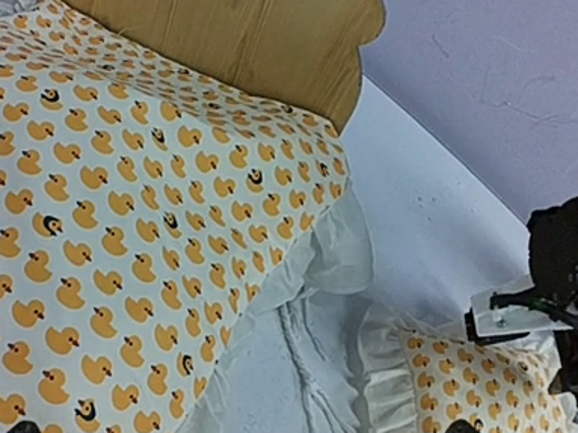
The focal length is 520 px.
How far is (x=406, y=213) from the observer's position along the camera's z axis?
2.087 feet

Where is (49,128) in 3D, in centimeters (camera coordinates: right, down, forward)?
(-14.0, -5.0, 27.6)

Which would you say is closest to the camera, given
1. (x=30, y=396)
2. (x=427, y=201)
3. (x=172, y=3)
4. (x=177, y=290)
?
(x=30, y=396)

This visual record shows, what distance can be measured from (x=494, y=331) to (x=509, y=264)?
1.009 feet

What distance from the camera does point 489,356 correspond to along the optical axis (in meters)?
0.457

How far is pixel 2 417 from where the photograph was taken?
0.629 feet

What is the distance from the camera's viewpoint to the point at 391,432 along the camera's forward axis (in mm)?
424

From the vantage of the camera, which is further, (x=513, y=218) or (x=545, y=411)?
(x=513, y=218)

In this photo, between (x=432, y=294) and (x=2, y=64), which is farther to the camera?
(x=432, y=294)

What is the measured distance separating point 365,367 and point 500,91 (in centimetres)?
49.5

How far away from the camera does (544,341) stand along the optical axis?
0.556m

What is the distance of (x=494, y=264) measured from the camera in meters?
0.639

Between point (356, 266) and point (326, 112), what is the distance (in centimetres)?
14.7

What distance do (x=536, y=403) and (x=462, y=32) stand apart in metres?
0.556

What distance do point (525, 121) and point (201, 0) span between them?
0.524 m

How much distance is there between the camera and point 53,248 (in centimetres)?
24.5

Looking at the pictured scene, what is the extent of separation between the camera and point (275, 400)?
40.9cm

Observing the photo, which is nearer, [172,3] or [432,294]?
[172,3]

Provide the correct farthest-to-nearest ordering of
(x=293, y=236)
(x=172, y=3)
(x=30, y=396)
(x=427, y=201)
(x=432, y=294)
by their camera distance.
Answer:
(x=427, y=201), (x=432, y=294), (x=172, y=3), (x=293, y=236), (x=30, y=396)

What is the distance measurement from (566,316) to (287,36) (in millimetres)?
333

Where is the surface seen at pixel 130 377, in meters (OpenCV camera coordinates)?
(-0.078, 0.082, 0.242)

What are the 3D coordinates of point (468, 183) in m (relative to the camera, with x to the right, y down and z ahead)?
(0.269, -0.047, 0.741)

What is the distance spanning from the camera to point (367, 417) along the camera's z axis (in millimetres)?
431
